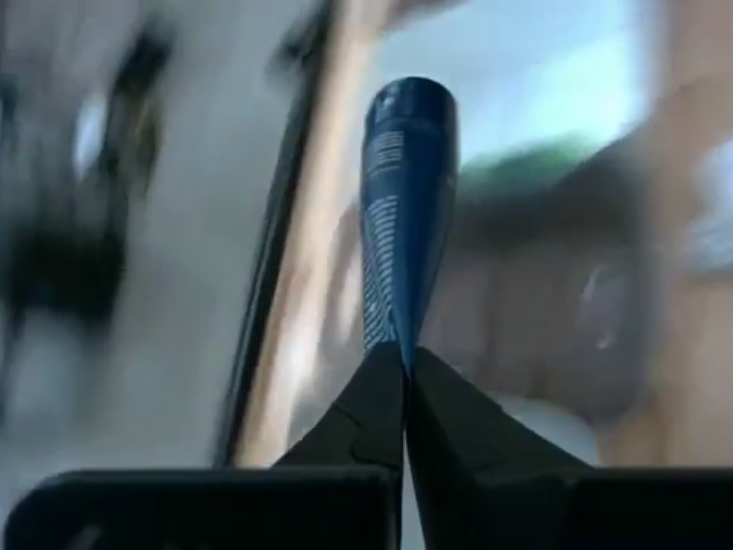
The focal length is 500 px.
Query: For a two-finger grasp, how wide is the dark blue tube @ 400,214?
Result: 2.0 cm
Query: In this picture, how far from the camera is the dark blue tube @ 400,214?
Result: 11.5 cm
